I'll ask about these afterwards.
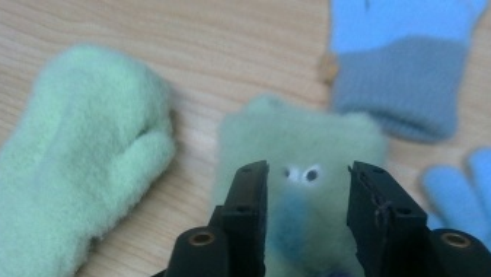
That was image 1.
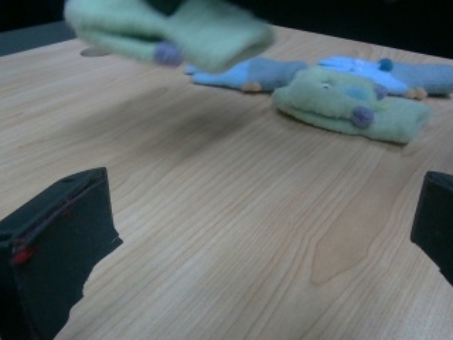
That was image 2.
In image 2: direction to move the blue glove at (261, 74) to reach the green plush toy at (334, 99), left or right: right
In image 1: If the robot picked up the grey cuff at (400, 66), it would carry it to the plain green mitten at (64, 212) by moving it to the left in the frame.
